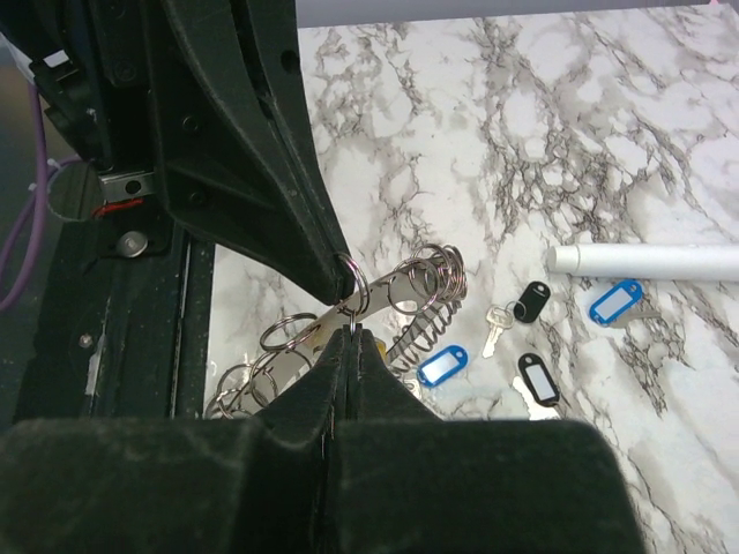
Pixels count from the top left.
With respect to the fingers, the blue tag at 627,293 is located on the right.
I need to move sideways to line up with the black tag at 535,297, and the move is 15.7cm right.
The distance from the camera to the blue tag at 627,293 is 39.5cm.
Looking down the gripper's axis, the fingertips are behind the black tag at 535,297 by 17.4cm.
